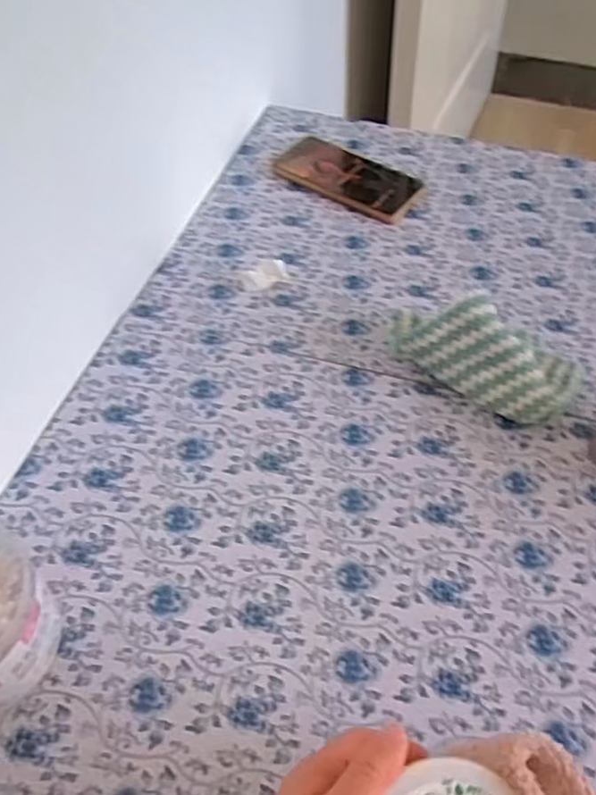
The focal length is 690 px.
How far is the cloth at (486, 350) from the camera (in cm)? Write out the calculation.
Opposite edges: (404, 310), (561, 414)
Real size across the view: about 15.9 cm
Apparent size = sqrt((561 - 404)^2 + (414 - 310)^2) = 188 px
Depth = focal length * real size / apparent size = 690 * 15.9 / 188 = 58.4 cm
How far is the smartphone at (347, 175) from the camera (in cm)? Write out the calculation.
Opposite edges: (282, 152), (413, 205)
Real size across the view: about 15.7 cm
Apparent size = sqrt((413 - 282)^2 + (205 - 152)^2) = 141 px
Depth = focal length * real size / apparent size = 690 * 15.7 / 141 = 76.8 cm
